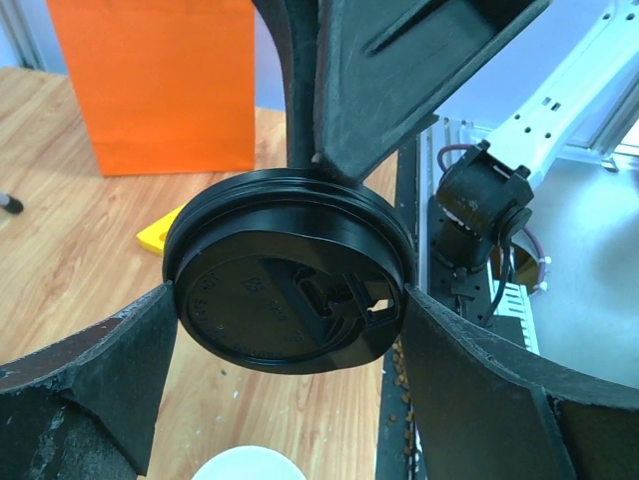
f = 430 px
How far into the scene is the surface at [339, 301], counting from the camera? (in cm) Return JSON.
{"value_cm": 13.8}
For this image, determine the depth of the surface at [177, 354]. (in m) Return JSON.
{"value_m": 0.424}
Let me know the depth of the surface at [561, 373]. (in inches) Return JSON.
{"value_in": 3.3}
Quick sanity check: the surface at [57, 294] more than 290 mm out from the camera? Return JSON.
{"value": true}
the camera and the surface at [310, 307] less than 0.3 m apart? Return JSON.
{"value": true}
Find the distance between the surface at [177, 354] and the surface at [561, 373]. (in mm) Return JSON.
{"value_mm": 400}
